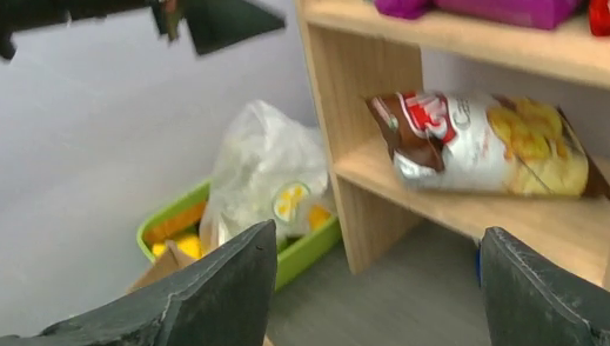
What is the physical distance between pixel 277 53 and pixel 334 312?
1.632 feet

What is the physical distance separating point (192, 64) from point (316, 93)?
0.327 meters

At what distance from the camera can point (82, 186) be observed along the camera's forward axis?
84.3 centimetres

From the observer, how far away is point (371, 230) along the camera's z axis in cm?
80.4

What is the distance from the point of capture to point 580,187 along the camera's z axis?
0.521 meters

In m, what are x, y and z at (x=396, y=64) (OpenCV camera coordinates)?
(0.130, -0.153, 0.705)

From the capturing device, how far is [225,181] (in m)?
0.739

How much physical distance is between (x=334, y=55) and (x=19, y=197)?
0.502m

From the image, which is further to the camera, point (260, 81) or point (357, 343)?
point (260, 81)

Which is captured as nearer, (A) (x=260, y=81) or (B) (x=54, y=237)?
(B) (x=54, y=237)

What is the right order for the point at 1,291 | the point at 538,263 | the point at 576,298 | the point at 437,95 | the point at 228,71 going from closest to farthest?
the point at 576,298 → the point at 538,263 → the point at 437,95 → the point at 1,291 → the point at 228,71

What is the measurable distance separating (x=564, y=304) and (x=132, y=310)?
0.072m

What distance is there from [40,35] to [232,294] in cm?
74.1

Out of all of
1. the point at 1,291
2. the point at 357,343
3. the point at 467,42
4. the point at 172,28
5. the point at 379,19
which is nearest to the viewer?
the point at 172,28

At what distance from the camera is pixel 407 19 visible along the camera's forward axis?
49.5cm

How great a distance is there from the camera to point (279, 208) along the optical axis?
70.8cm

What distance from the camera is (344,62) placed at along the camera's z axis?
2.118ft

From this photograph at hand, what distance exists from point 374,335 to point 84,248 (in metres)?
0.493

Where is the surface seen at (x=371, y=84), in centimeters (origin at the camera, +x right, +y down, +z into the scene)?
(9.3, -12.1, 69.1)

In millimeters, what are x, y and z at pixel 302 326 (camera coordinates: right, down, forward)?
(-1, 225, 754)

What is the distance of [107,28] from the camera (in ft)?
2.581

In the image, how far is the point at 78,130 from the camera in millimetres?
812

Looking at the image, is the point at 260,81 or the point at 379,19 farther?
the point at 260,81
